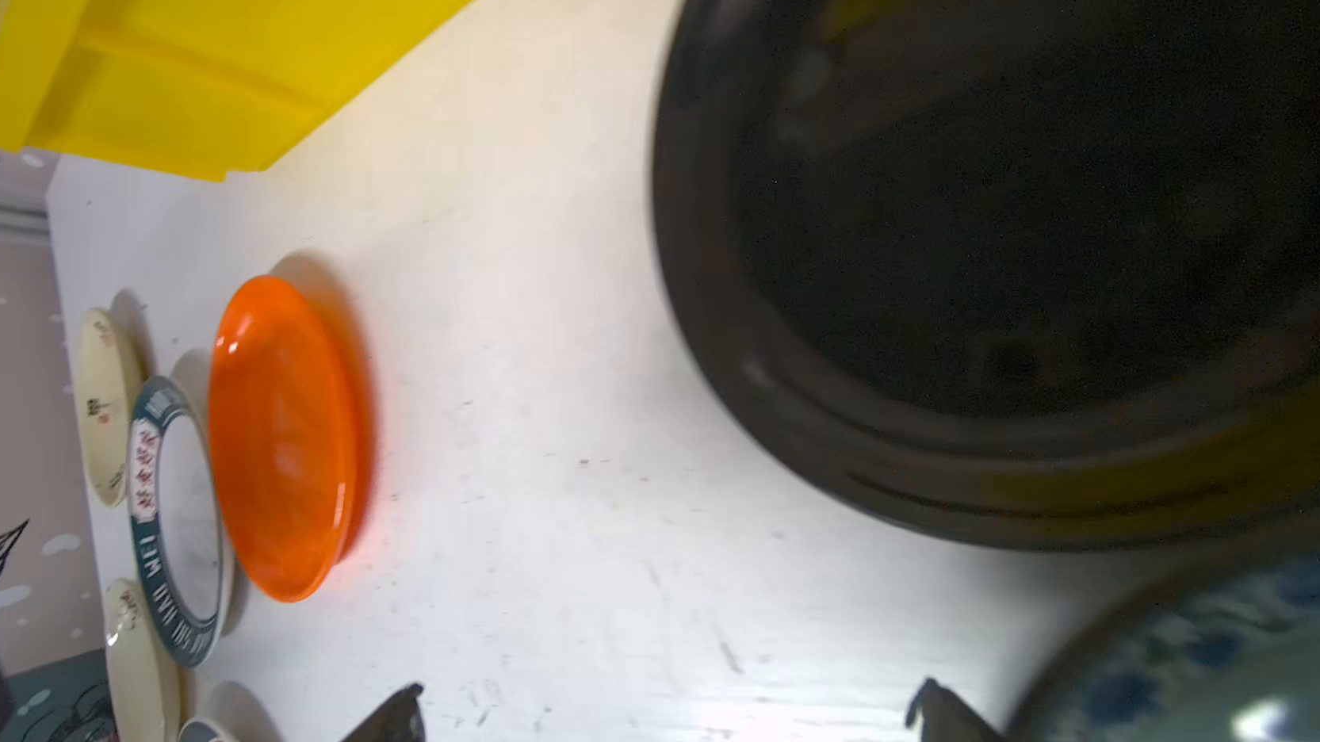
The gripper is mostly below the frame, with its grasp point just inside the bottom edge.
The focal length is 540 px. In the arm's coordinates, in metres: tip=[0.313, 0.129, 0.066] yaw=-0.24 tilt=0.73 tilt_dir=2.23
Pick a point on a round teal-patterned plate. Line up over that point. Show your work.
Round teal-patterned plate: pixel (1233, 720)
Where the gripper would land: (795, 613)
Error right in the picture ≈ 0.081 m
Error up in the picture ≈ -0.001 m
Picture right, in the arm's axes = (cos(yaw), sin(yaw)) = (cos(-0.24), sin(-0.24)) = (0.971, -0.238)
Picture up, in the arm's axes = (-sin(yaw), cos(yaw)) = (0.238, 0.971)
Move = error right × picture right + error up × picture up = 0.081 × (0.971, -0.238) + (-0.001) × (0.238, 0.971) = (0.078, -0.020) m
New position = tip + move = (0.313, 0.129) + (0.078, -0.020) = (0.391, 0.109) m
Distance to move = √(0.078² + (-0.020)²) = 0.081 m
Already lined up (within 0.02 m)? 0.081 ≥ 0.02, so no
